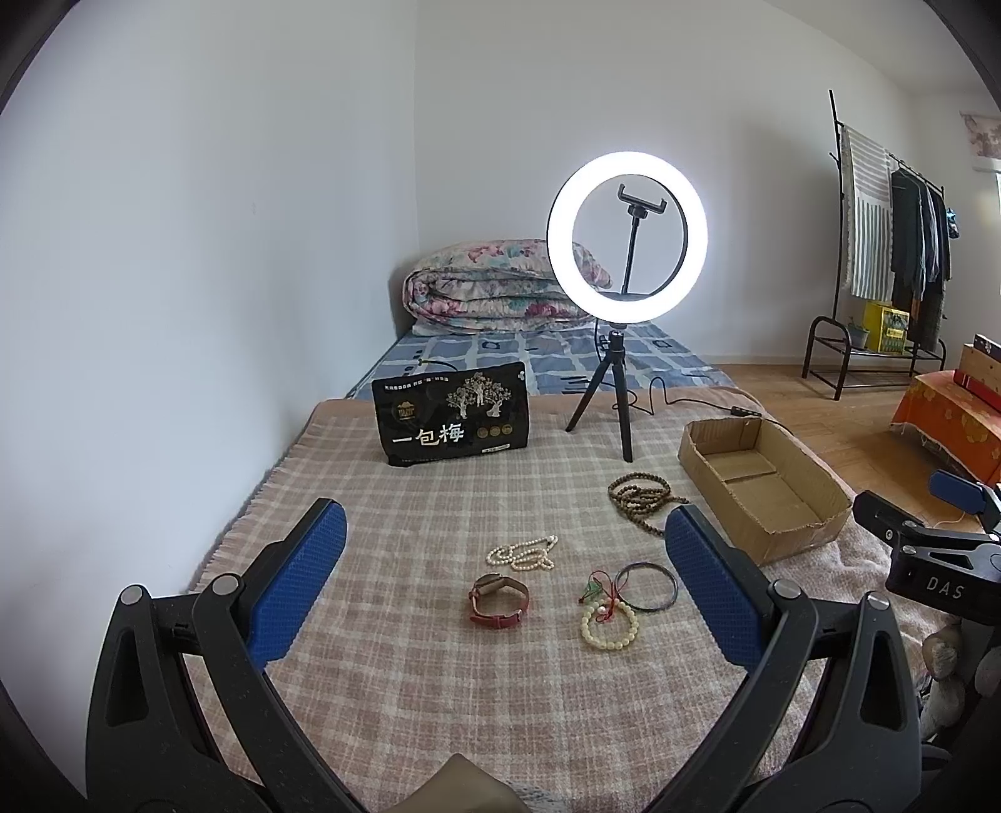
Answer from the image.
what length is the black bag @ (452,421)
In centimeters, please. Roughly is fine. I'd guess 24 cm.
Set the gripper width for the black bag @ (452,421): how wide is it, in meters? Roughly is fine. roughly 0.14 m
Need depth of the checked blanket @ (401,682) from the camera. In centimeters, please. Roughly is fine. It's 26 cm away.
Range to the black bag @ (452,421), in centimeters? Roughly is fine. I'd estimate 59 cm.
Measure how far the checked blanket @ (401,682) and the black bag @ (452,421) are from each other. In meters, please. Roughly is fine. About 0.39 m.
